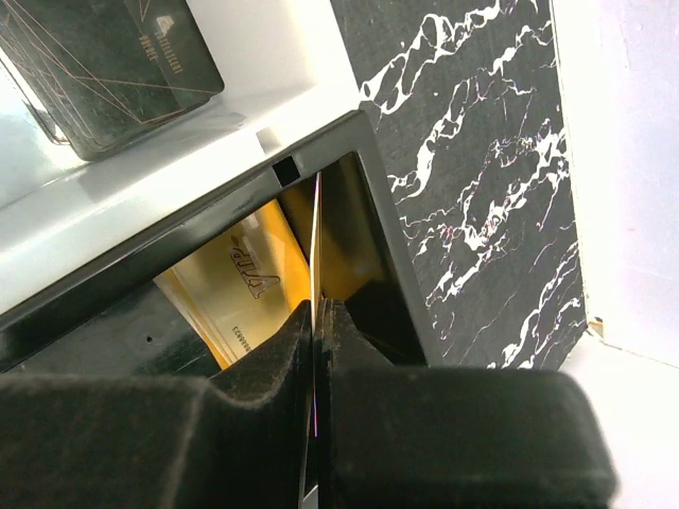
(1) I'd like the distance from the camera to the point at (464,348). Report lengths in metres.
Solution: 0.340 metres
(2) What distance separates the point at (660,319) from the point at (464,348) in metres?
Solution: 0.269 metres
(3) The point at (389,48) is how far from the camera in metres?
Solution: 0.230 metres
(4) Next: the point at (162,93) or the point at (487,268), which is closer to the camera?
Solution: the point at (162,93)
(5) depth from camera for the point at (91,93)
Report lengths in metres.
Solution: 0.142 metres
